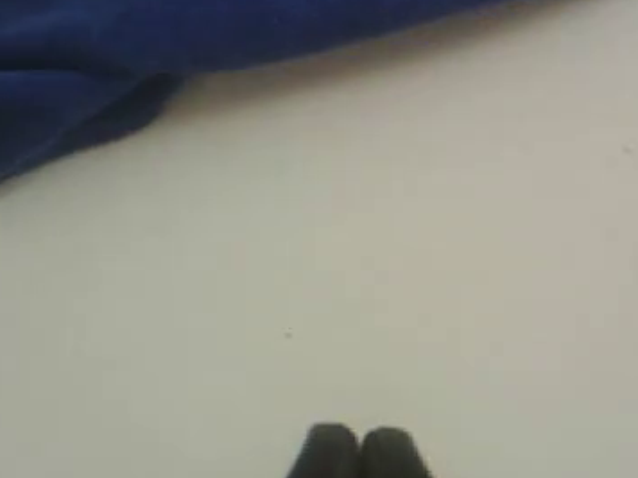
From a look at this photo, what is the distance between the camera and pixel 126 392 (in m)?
0.255

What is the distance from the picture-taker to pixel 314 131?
0.852ft

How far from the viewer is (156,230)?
260 mm

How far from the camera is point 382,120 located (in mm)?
258

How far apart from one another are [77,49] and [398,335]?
4.61 inches

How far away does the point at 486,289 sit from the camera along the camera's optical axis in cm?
25.1

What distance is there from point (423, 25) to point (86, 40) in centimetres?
9.5

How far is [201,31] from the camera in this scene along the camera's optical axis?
236mm

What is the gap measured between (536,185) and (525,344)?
4.6cm

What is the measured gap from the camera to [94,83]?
0.798 feet

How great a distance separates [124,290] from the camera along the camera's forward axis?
0.847 feet

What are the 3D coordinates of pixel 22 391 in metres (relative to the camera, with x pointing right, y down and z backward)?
(-0.085, 0.044, -0.257)

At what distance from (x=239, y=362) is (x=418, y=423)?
54 mm

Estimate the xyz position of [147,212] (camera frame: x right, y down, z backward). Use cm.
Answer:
(-5.0, -0.8, -26.0)

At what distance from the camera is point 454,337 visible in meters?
0.251

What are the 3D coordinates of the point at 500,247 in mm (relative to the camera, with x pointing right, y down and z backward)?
(52, 3, -252)

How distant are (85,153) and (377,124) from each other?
0.086m

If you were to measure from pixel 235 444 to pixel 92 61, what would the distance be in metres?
0.113
